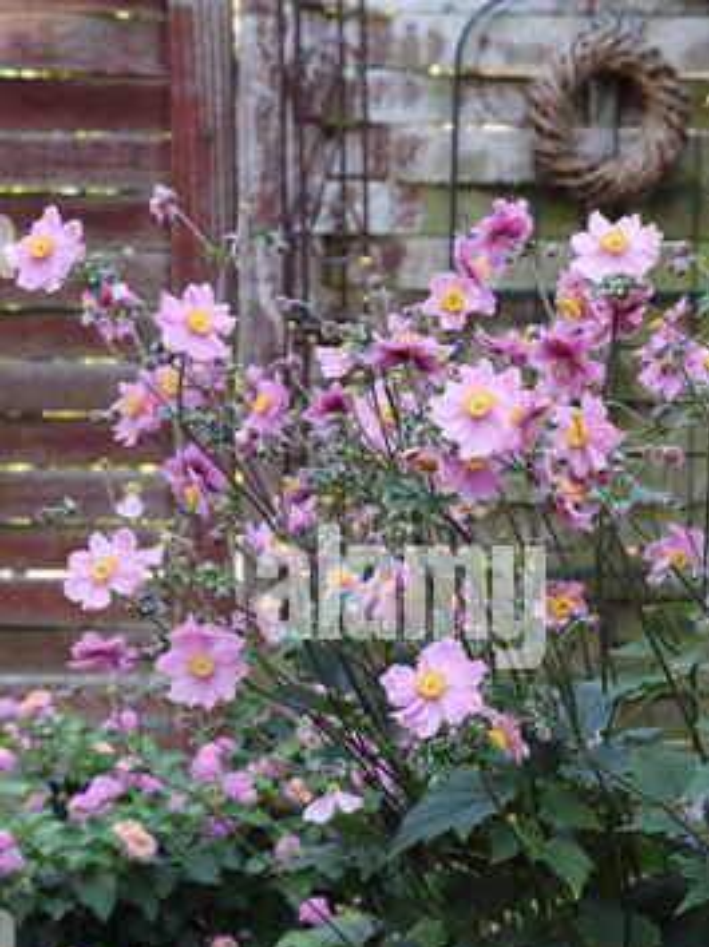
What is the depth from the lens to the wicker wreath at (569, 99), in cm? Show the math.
Edge pixels: (613, 29), (613, 211)
Real span across the view ≈ 33.2 cm
Span in the image = 211 - 29 = 182 px
Focal length ≈ 1830 px
Distance from the camera = focal length × real span / span in the image = 1830 × 33.2 / 182 = 333.8 cm
